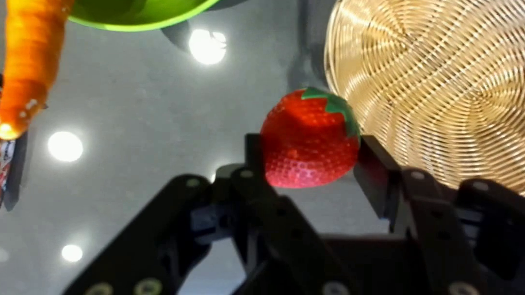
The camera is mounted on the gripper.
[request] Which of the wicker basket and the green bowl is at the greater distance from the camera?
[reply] the wicker basket
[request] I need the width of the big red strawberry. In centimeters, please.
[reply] About 4.3 cm across.
